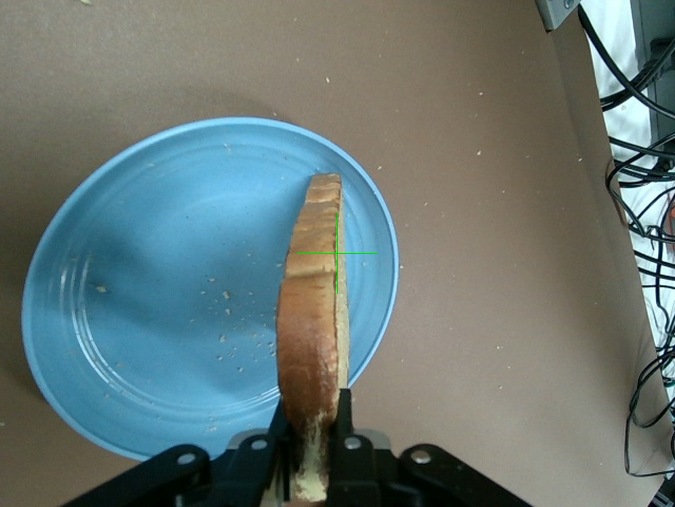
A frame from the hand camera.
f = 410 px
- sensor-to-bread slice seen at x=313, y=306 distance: 123 millimetres
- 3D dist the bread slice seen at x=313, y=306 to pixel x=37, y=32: 161 millimetres
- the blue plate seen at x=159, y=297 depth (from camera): 217 millimetres
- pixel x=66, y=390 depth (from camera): 195 millimetres
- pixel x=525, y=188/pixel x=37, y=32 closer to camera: pixel x=37, y=32
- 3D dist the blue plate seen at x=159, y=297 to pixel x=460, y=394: 308 millimetres
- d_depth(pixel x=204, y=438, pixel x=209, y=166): 42 millimetres
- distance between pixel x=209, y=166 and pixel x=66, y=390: 128 millimetres
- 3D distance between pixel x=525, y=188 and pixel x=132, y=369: 327 millimetres
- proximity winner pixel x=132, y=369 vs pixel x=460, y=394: pixel x=132, y=369
